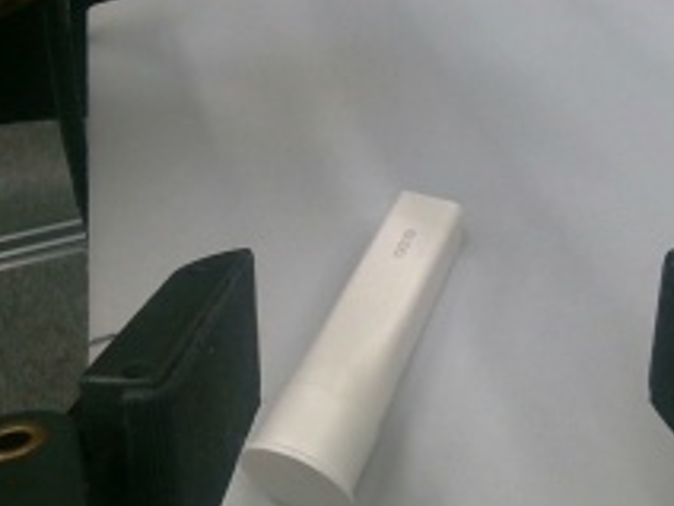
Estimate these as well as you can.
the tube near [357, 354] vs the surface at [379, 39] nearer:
the tube near [357, 354]
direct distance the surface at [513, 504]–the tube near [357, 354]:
0.049 m
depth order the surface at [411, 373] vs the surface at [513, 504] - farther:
the surface at [411, 373]
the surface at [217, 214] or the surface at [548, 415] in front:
the surface at [548, 415]
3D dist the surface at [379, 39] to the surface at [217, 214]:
0.115 m
